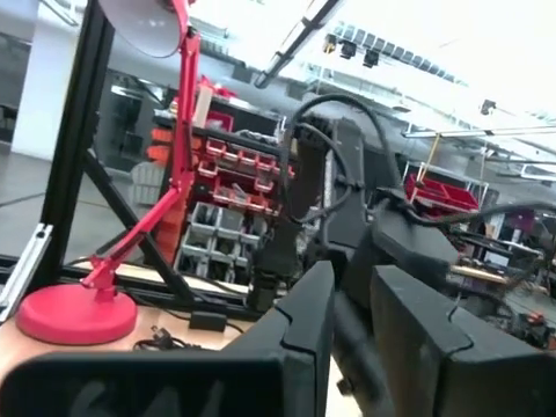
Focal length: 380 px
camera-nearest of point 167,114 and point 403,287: Point 403,287
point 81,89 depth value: 58.1 centimeters
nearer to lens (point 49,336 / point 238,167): Point 49,336
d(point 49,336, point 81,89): 34.6 centimeters
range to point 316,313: 7.2 centimeters
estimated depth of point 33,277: 59.9 centimeters
